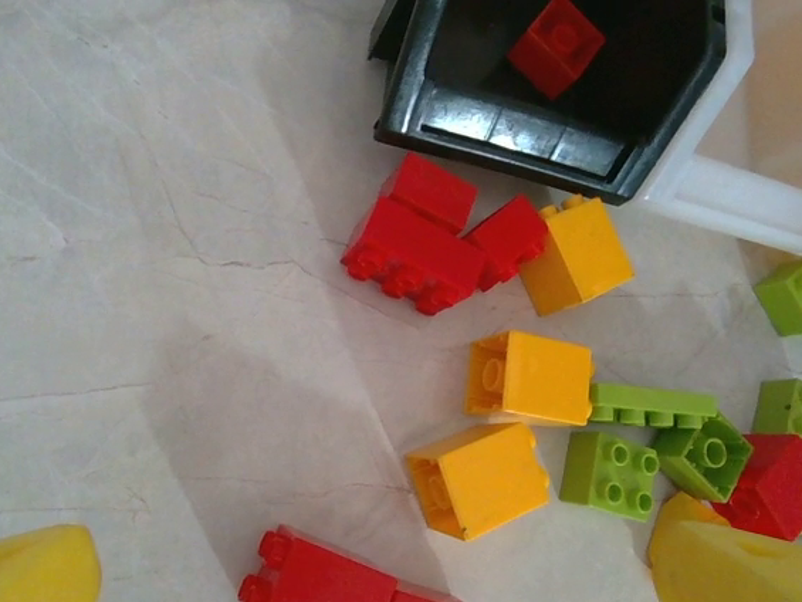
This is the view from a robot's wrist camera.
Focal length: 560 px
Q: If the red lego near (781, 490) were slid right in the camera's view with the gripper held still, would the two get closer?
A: no
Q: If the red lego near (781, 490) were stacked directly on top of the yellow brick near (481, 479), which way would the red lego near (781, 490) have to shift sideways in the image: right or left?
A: left
